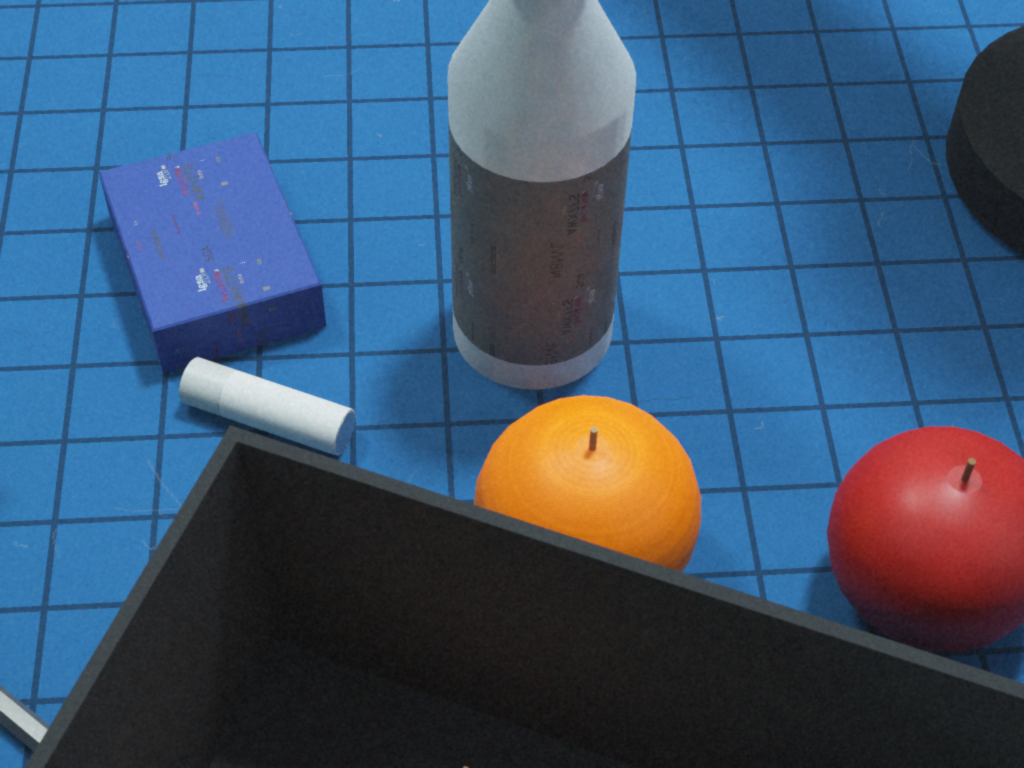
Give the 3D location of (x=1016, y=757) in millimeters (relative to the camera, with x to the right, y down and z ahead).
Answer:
(139, 103, 463)

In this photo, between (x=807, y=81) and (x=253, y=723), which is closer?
(x=253, y=723)

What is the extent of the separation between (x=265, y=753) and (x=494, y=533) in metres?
0.136

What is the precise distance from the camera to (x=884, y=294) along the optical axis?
68.4 centimetres

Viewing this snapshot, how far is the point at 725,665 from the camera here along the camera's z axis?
1.584ft

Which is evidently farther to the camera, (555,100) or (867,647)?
(555,100)

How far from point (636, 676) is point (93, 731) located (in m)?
0.160

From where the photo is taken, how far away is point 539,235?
58.2 centimetres

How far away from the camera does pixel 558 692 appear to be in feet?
1.748

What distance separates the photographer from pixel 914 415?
0.646 metres

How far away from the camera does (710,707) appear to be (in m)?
0.504

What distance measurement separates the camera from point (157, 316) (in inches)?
25.06

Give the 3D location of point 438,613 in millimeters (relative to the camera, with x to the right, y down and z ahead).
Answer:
(-23, 71, 522)

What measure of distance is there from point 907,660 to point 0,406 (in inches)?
14.35

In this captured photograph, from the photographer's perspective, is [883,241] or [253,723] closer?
[253,723]

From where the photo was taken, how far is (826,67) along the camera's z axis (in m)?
0.767

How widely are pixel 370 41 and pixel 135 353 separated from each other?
0.202 metres
